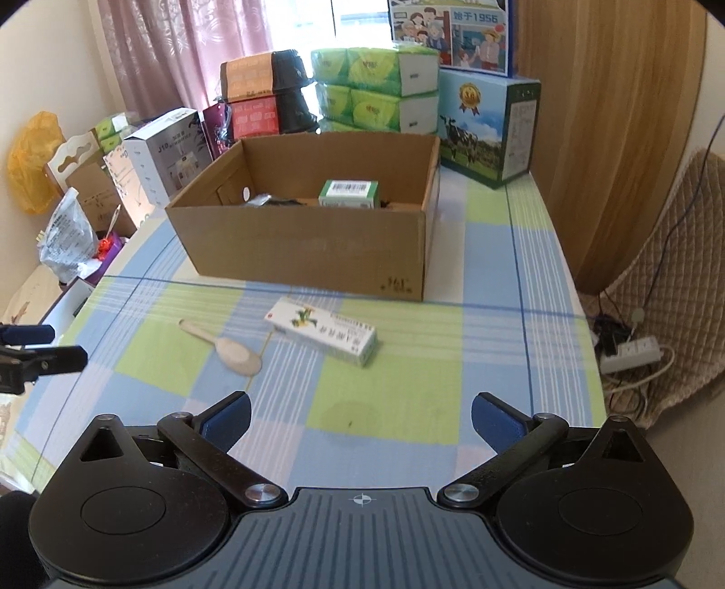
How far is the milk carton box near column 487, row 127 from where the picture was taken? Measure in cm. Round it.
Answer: roughly 48 cm
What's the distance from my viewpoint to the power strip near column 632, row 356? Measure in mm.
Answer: roughly 563 mm
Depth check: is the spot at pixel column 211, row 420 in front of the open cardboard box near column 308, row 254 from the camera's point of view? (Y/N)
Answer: Y
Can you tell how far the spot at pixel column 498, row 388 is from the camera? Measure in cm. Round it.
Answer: roughly 32 cm
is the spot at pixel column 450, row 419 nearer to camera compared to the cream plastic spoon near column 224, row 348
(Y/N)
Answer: Y
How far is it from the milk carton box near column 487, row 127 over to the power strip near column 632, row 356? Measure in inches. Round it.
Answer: roughly 22 in
